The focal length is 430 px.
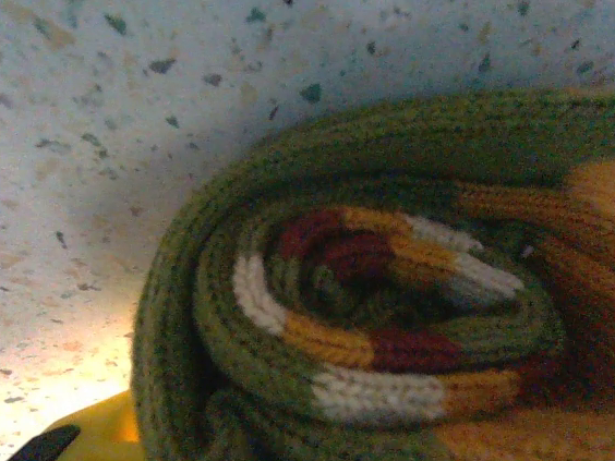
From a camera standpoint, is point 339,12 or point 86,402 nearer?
point 339,12

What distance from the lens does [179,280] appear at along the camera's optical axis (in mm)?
59

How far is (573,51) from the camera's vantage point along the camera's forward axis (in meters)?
0.059

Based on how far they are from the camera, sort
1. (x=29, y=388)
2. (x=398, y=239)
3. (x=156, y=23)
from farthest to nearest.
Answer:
(x=29, y=388)
(x=398, y=239)
(x=156, y=23)

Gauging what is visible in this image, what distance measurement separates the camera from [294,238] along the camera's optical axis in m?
0.061

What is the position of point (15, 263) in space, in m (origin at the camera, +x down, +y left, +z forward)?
(0.005, 0.045, 0.064)

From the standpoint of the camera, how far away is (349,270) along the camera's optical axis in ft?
0.217

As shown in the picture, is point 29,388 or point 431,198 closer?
point 431,198

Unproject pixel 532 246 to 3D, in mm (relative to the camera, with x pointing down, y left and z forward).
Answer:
(3, -38, 73)

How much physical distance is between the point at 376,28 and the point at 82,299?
2.53 inches

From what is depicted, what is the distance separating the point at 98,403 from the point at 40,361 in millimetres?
24

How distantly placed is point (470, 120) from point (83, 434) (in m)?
0.071

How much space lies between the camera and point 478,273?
6.5 centimetres

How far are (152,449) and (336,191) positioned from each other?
0.042 metres

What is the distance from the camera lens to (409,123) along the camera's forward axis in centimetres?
5.6

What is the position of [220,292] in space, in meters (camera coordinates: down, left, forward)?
(0.008, 0.011, 0.056)

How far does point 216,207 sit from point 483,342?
0.042m

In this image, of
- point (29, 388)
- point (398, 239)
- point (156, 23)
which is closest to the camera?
point (156, 23)

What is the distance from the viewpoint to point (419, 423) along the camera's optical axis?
0.166 feet

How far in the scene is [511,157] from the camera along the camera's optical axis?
0.063 meters

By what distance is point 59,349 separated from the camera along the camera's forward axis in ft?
0.271

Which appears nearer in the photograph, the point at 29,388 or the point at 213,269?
the point at 213,269
